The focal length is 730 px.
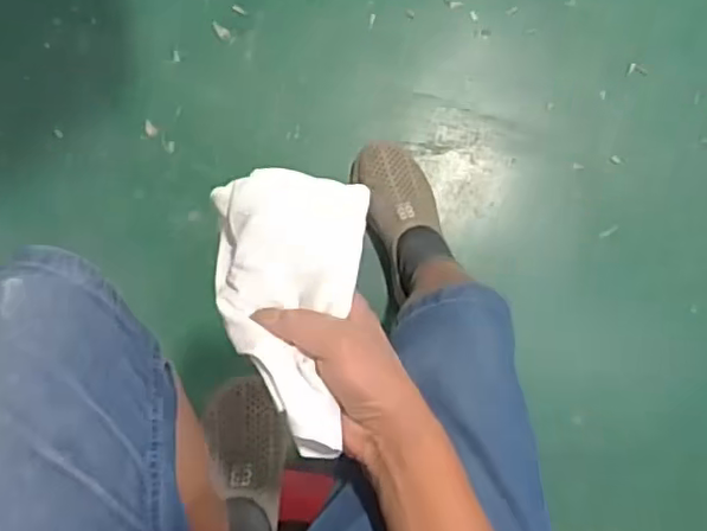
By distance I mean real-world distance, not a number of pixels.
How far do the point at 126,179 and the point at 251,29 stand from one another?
27.1 centimetres

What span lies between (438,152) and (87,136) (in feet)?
1.592

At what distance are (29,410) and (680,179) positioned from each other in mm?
873

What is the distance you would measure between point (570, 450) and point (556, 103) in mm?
495

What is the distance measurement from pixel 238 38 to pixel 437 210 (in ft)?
1.200

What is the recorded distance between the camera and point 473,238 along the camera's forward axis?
3.303 feet

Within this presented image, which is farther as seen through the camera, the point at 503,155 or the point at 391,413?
the point at 503,155

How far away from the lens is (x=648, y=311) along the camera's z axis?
0.977 metres

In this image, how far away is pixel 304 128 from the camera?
3.315 feet

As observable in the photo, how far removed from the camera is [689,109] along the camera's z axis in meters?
0.978

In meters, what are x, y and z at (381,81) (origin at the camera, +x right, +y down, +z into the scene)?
(0.040, -0.259, 1.007)

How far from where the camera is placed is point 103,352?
453 millimetres

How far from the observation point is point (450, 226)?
100.5cm

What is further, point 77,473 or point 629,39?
point 629,39

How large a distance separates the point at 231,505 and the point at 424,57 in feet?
2.086

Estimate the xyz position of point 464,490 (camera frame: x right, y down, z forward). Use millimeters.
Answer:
(65, 130, 423)

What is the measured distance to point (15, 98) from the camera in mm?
1016

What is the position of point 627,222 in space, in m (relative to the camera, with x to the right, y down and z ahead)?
(0.377, -0.060, 0.978)

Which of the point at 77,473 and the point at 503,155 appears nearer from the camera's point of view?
the point at 77,473

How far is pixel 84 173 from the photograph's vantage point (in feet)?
3.307

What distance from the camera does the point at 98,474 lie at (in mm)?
434
